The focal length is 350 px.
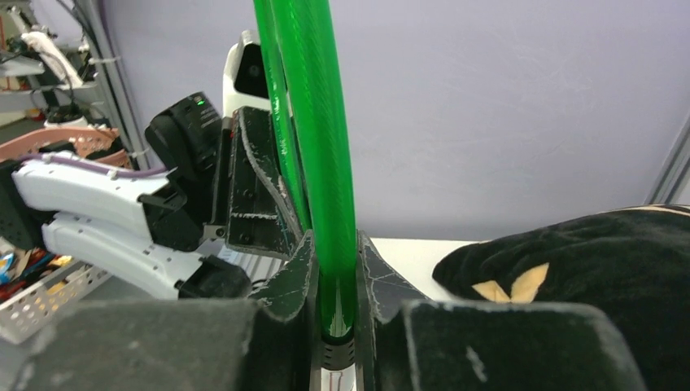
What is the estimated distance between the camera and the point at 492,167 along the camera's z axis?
0.677 metres

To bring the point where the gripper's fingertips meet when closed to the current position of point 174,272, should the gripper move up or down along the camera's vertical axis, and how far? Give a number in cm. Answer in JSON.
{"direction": "down", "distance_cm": 7.5}

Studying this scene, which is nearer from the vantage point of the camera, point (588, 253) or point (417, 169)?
point (588, 253)

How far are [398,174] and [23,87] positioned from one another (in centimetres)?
65.9

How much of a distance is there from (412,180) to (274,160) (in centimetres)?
50.9

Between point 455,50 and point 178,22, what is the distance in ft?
1.506

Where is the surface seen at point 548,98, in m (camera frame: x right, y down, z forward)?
(0.354, -0.168, 0.602)

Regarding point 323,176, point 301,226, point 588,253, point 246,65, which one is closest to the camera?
point 323,176

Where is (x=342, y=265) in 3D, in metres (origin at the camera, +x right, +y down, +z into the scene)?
(0.000, 0.021, 0.105)

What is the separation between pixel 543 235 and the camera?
0.493m

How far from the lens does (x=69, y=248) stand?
0.441m

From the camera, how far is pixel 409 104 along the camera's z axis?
0.625m

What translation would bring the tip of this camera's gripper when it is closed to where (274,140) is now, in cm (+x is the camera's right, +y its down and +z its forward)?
(-4.4, -5.4, 8.6)

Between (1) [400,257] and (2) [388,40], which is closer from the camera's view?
(2) [388,40]

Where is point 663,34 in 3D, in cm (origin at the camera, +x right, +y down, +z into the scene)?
(49.4, -25.0, 54.0)

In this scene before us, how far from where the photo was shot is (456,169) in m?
0.685

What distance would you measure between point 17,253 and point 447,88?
79.9 cm

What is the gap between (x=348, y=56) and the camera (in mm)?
589

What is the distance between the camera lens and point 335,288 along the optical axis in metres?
0.108

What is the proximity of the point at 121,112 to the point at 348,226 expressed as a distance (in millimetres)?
699

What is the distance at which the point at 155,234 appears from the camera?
374 mm

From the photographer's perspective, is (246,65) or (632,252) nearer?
(246,65)

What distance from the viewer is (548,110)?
61.2 centimetres

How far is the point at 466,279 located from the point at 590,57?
411 mm

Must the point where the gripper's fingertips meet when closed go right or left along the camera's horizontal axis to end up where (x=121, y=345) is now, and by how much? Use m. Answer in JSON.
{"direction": "left", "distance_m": 0.019}

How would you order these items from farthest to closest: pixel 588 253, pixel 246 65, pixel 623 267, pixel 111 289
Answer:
pixel 111 289
pixel 588 253
pixel 623 267
pixel 246 65

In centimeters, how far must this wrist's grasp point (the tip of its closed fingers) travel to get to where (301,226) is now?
5.4
